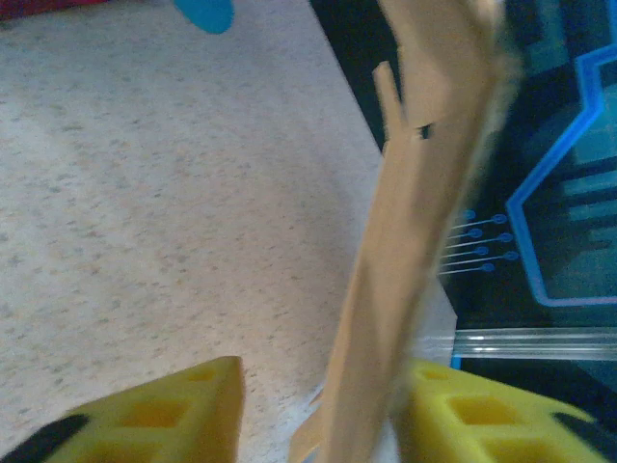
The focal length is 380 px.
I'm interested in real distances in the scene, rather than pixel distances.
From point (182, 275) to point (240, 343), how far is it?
2.76 inches

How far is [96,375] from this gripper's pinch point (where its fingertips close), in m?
0.161

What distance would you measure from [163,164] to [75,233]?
7.5cm

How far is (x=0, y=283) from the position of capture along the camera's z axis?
17.3cm

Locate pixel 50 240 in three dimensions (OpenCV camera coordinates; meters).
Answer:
(-0.133, 0.003, 0.192)

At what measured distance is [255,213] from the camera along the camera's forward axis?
31.9cm

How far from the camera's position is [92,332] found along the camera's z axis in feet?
0.659

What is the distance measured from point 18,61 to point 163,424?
214 mm

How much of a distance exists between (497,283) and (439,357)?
159mm

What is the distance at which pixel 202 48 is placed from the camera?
301mm

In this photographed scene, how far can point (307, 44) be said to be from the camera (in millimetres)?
434

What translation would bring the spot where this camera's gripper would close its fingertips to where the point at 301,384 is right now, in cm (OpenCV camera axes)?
(-0.9, 9.6, 23.7)

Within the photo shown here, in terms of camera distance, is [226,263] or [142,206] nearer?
[142,206]

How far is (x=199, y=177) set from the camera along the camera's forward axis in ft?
0.907

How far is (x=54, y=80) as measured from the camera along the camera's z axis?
206 millimetres

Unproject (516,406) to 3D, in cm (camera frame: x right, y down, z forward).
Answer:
(3.6, 3.0, 6.6)

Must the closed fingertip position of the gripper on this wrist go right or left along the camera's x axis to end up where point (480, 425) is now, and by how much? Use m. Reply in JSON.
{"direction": "right", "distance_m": 0.027}

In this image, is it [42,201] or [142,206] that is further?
[142,206]

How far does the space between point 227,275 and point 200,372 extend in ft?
0.668

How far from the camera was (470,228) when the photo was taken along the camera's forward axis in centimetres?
58.1

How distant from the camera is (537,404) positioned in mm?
66

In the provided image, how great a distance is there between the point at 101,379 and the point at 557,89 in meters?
0.513

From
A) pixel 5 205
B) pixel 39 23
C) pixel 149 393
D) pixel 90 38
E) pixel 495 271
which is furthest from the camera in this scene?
pixel 495 271

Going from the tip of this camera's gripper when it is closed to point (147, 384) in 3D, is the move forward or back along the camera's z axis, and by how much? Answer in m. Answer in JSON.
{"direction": "back", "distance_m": 0.017}

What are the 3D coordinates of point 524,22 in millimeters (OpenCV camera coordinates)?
(228, -226, 396)

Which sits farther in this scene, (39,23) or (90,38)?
(90,38)

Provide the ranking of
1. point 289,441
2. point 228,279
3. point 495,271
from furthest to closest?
point 495,271
point 289,441
point 228,279
